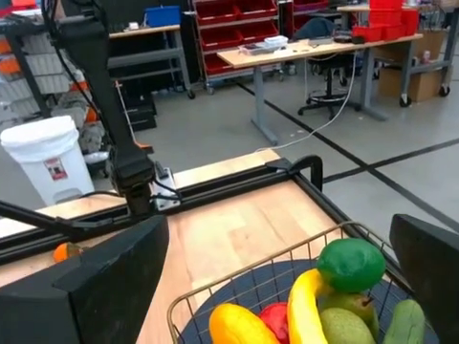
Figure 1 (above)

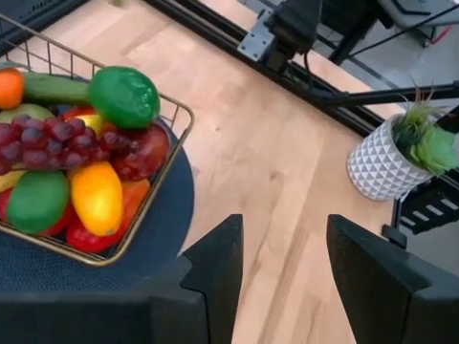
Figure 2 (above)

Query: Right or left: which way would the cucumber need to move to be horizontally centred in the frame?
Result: right
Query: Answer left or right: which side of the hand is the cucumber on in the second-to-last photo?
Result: right
